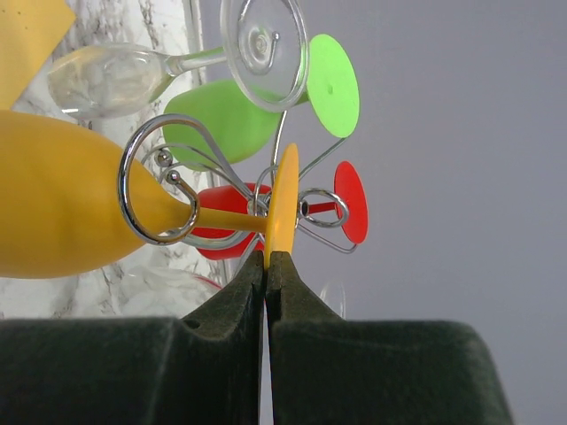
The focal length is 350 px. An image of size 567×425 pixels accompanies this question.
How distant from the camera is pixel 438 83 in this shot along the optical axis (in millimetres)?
451

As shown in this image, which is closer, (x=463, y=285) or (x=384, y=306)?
(x=463, y=285)

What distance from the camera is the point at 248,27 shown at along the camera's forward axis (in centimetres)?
17.3

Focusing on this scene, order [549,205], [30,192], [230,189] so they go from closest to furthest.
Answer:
[30,192]
[230,189]
[549,205]

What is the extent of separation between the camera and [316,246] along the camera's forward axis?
604mm

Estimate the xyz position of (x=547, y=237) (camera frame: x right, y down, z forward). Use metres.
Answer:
(0.330, 0.030, 0.434)

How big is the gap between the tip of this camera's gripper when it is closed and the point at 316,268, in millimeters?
476

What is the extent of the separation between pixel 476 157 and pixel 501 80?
9.5cm

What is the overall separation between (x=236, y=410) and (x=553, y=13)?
1.669 feet

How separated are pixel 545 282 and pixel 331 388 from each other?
537 mm

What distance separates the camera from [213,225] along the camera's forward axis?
0.157m

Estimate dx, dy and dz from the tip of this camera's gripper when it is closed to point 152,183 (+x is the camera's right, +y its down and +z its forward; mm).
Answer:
(-54, -32, 12)

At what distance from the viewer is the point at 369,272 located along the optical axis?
22.25 inches

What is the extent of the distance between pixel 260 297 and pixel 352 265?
0.497 metres

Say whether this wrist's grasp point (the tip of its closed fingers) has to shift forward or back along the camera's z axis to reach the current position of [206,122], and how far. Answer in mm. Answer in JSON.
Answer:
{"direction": "forward", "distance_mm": 148}

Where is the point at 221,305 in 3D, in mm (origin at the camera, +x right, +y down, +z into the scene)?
(-16, 23, 88)

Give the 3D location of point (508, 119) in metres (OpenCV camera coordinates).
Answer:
(0.275, -0.116, 0.423)

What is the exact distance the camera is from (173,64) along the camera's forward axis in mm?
228

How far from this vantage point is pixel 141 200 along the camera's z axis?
15.3cm

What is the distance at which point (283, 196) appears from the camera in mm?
149

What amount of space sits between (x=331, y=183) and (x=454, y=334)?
1.744 ft

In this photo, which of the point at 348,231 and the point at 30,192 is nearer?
the point at 30,192

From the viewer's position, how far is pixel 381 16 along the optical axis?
1.521 feet

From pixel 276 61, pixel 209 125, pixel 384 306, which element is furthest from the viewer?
pixel 384 306

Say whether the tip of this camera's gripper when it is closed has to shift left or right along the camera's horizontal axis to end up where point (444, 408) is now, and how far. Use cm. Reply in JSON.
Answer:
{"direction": "right", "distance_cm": 2.0}

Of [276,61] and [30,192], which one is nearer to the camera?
[30,192]

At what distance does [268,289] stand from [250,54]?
0.422ft
